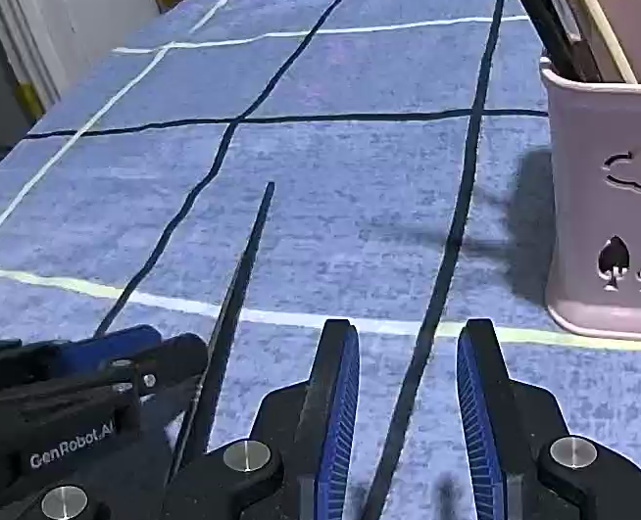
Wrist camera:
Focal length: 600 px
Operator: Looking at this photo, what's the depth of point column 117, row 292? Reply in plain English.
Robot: Its depth is about 31.4 cm.
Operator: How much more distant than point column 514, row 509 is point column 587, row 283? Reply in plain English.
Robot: I'd say 13.8 cm.
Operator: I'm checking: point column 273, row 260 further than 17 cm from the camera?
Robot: yes
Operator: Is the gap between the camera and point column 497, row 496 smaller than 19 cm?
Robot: yes
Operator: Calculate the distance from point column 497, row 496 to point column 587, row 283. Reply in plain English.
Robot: Looks like 15.6 cm.
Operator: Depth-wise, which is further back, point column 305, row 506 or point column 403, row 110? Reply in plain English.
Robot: That's point column 403, row 110.
